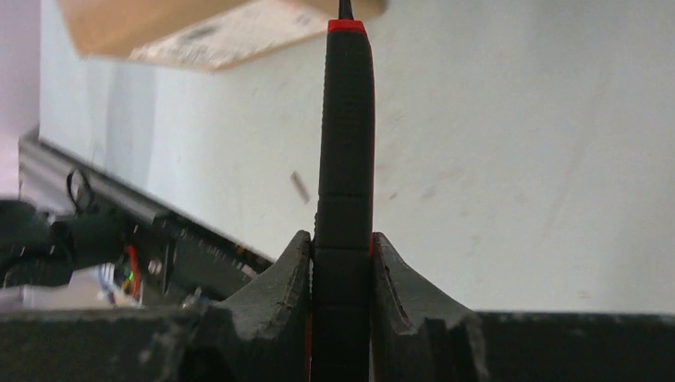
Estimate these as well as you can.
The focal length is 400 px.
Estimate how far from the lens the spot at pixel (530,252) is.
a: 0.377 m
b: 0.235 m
b
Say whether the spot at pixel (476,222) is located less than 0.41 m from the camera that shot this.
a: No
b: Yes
b
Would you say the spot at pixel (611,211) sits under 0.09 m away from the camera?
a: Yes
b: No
b
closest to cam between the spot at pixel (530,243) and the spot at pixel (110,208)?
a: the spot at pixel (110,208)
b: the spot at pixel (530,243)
b
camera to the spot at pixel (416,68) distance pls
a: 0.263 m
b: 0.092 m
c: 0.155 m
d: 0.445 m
a
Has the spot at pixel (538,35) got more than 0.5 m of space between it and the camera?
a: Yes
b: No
b
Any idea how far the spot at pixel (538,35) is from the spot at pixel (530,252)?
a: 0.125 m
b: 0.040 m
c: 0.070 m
a
